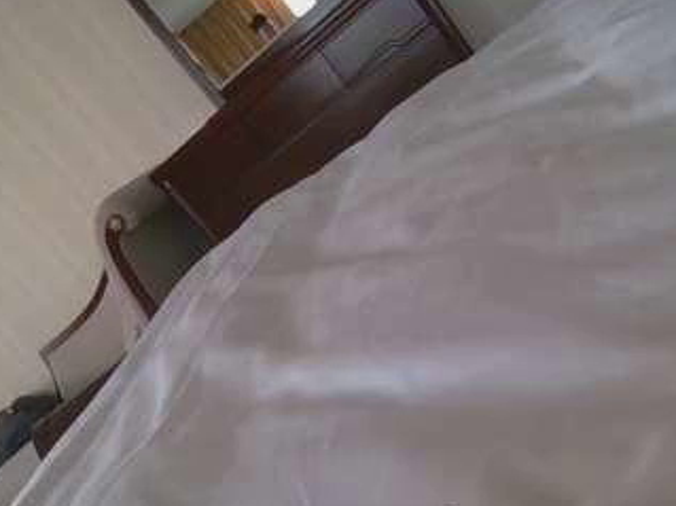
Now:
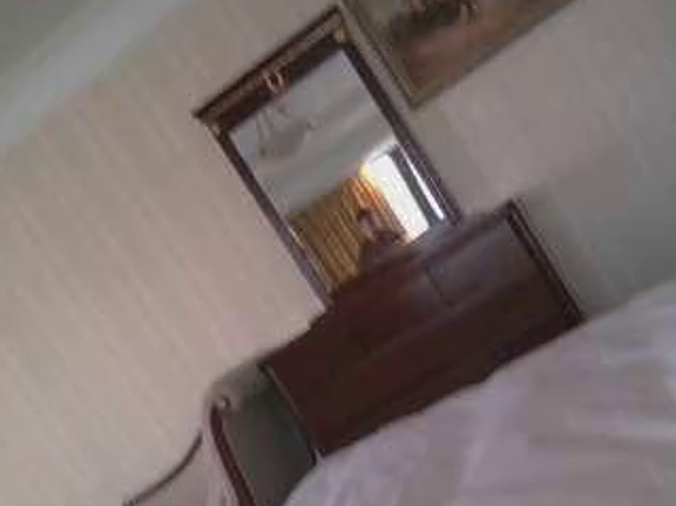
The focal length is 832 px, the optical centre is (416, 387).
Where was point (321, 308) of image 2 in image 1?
[212, 108]
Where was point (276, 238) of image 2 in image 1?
[150, 34]
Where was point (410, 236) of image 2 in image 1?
[299, 16]
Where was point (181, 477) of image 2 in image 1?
[94, 315]
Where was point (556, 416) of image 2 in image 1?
[437, 120]
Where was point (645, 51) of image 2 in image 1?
out of view
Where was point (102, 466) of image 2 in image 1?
[10, 315]
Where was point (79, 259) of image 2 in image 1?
out of view
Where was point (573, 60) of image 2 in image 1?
out of view
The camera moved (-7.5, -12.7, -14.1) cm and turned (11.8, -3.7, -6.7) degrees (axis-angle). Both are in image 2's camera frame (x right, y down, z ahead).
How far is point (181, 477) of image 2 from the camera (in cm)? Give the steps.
Match in image 1: (94, 315)
Lens distortion: small
Corrected for the turn = (94, 315) rotated by (-11.8, 3.7, 6.7) degrees = (155, 453)
Disparity in x = 155 - 181 = -26 px
Pixels from centre = 155 - 416 = -261 px
Depth = (focal length * move right - pixels from centre * move ahead) / disparity = (832 * (-7.5) - (-261) * (-14.1)) / (-26) = (-6240 - 3680.1) / (-26) = -9920.1 / (-26) = 381.5 cm
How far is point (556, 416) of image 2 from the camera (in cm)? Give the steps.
Match in image 1: (437, 120)
Lens distortion: small
Corrected for the turn = (437, 120) rotated by (-11.8, 3.7, 6.7) degrees = (509, 306)
Disparity in y = 306 - 416 = -110 px
Pixels from centre = 306 - 387 = -81 px
Depth = (focal length * move down - pixels from centre * move ahead) / disparity = (832 * (-12.7) - (-81) * (-14.1)) / (-110) = (-10566.4 - 1142.1) / (-110) = -11708.5 / (-110) = 106.4 cm
